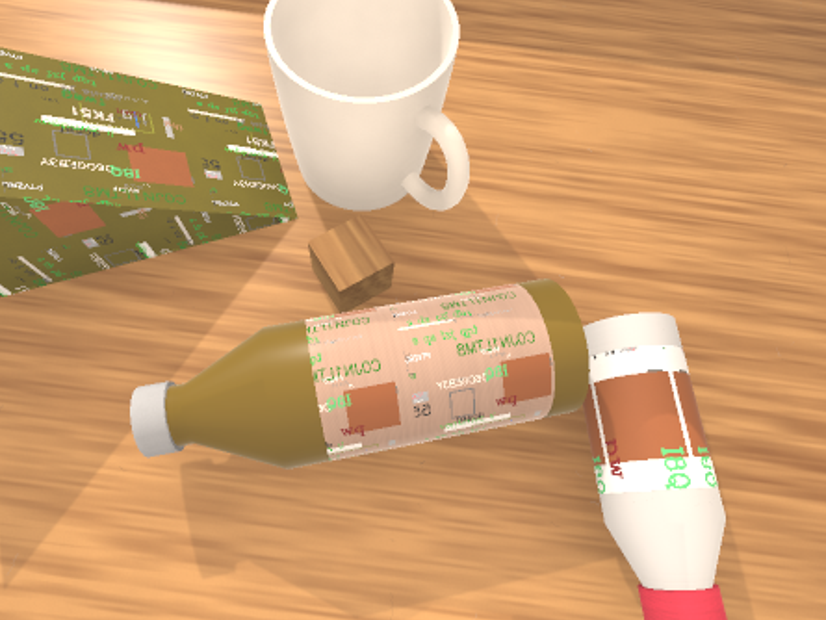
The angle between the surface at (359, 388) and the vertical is 72°.
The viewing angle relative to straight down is 22°.
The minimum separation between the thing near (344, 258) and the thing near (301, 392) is 13 mm.
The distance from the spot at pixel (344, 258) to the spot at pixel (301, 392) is 79 mm.
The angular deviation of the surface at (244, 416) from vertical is 54°.
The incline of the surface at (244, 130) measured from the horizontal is 32°.
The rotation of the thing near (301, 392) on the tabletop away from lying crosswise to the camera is 13°.
